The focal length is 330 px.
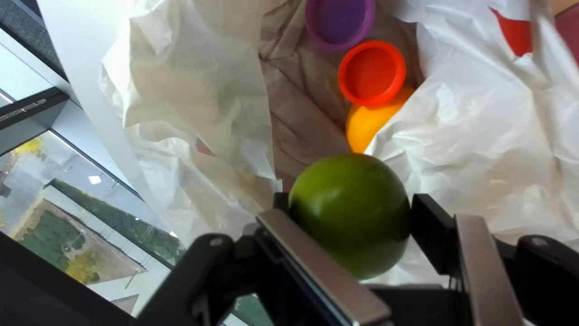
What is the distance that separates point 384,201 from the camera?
141 millimetres

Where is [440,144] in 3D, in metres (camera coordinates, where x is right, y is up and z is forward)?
(0.103, 0.014, 0.228)

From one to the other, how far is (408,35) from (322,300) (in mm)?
254

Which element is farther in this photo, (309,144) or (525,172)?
(309,144)

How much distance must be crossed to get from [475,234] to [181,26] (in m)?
0.203

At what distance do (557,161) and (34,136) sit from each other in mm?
1376

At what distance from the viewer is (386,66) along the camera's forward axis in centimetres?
25.9

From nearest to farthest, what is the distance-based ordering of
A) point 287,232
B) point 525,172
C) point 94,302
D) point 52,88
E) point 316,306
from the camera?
1. point 316,306
2. point 287,232
3. point 525,172
4. point 94,302
5. point 52,88

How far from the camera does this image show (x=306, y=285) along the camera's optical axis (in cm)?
8.9

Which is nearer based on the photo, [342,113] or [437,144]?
[437,144]

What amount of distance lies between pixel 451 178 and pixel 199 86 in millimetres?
191

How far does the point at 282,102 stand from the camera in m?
0.321

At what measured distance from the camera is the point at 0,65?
110.0cm

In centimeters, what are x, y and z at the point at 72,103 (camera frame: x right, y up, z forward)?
(-75.4, 21.3, 114.5)

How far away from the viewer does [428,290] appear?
0.302 feet

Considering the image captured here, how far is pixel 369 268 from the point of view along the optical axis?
0.146 metres

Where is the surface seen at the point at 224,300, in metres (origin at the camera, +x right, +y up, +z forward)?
(-0.022, -0.045, 0.110)

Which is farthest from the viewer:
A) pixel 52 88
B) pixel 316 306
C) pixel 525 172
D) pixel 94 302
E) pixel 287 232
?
pixel 52 88

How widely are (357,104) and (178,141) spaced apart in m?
0.153

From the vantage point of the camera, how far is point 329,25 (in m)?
0.245

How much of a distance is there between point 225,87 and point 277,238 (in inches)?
7.31

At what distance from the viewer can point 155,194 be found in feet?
1.043

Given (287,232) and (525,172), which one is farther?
(525,172)
